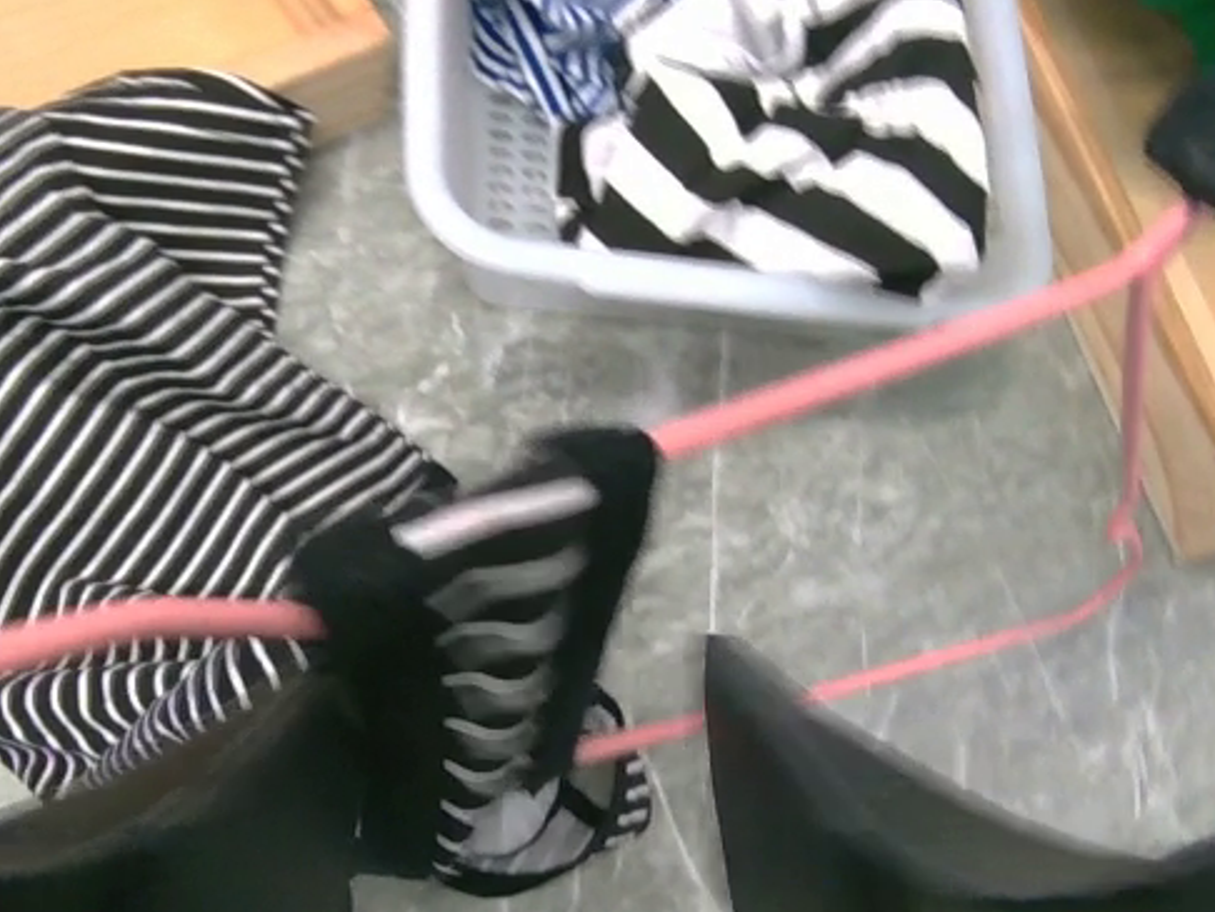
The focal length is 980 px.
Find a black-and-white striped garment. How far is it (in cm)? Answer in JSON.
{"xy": [796, 136], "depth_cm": 37.0}
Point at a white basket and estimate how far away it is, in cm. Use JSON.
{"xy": [523, 268], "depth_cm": 33.7}
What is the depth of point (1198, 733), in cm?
49.4
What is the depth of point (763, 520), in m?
0.455
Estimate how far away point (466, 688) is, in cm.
13.0
